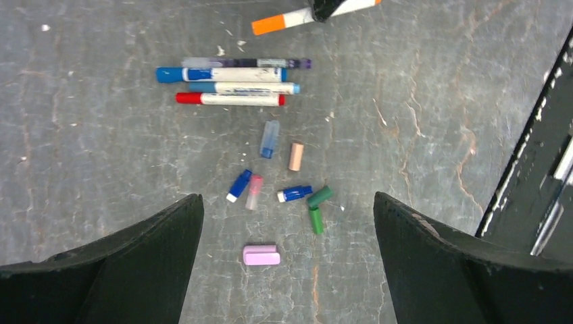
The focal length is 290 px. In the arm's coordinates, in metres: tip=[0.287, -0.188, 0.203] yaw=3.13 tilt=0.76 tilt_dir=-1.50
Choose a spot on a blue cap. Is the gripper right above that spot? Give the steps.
Blue cap: at (197, 87)
Where the gripper would land: (302, 158)
Offset right in the image ≈ -0.115 m
Offset up in the image ≈ 0.081 m
Image right, in the arm's axes = (cos(yaw), sin(yaw)) = (cos(3.13), sin(3.13)) = (-1.000, 0.012)
Image up, in the arm's axes = (-sin(yaw), cos(yaw)) = (-0.012, -1.000)
Move = offset right × image right + offset up × image up = -0.115 × (-1.000, 0.012) + 0.081 × (-0.012, -1.000) = (0.114, -0.082) m
New position = tip + move = (0.287, -0.188) + (0.114, -0.082) = (0.401, -0.270) m
Distance to move = √(0.114² + (-0.082)²) = 0.140 m
Lined up (within 0.02 m)? 0.140 ≥ 0.02, so no
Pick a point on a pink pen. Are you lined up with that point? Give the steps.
Pink pen: at (255, 185)
Where the gripper would land: (302, 158)
Offset right in the image ≈ -0.054 m
Offset up in the image ≈ -0.031 m
Image right, in the arm's axes = (cos(yaw), sin(yaw)) = (cos(3.13), sin(3.13)) = (-1.000, 0.012)
Image up, in the arm's axes = (-sin(yaw), cos(yaw)) = (-0.012, -1.000)
Move = offset right × image right + offset up × image up = -0.054 × (-1.000, 0.012) + (-0.031) × (-0.012, -1.000) = (0.054, 0.030) m
New position = tip + move = (0.287, -0.188) + (0.054, 0.030) = (0.341, -0.158) m
Distance to move = √(0.054² + 0.030²) = 0.062 m
Lined up (within 0.02 m)? 0.062 ≥ 0.02, so no
